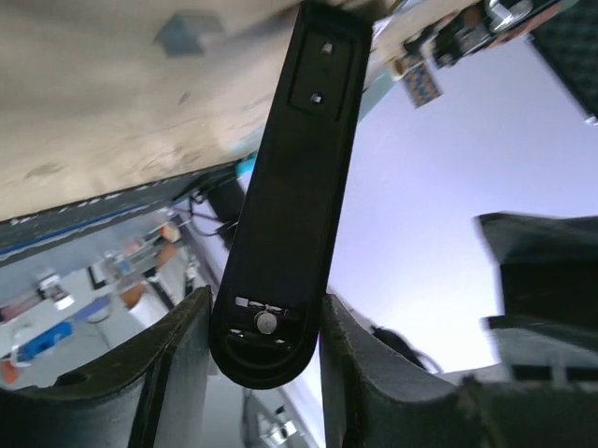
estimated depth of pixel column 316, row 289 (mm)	139
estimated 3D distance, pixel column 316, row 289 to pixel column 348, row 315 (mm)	30
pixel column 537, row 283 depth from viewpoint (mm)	232
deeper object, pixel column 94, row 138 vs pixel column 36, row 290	pixel column 36, row 290
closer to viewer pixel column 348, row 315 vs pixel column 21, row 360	pixel column 348, row 315
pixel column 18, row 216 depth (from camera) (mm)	250
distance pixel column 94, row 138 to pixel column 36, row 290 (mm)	711
